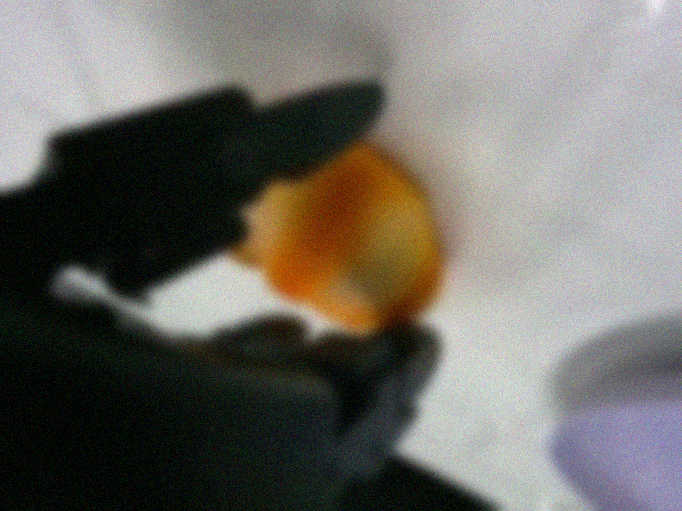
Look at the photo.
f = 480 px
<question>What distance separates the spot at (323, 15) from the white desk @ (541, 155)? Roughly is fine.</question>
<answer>7 cm</answer>
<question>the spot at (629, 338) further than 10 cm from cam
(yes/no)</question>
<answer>yes</answer>
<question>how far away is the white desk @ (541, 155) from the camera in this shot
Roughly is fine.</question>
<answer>13 cm</answer>
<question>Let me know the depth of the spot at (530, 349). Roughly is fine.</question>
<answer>20 cm</answer>
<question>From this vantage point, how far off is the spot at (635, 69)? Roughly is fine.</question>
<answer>10 cm</answer>
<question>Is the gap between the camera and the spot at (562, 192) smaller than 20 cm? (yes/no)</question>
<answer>yes</answer>
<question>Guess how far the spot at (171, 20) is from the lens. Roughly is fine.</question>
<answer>16 cm</answer>
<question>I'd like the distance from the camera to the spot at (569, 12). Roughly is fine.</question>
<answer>10 cm</answer>
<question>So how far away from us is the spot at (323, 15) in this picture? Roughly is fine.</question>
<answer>13 cm</answer>
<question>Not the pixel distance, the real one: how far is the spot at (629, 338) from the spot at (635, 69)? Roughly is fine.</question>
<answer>10 cm</answer>
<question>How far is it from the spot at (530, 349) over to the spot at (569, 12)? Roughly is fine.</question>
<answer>14 cm</answer>
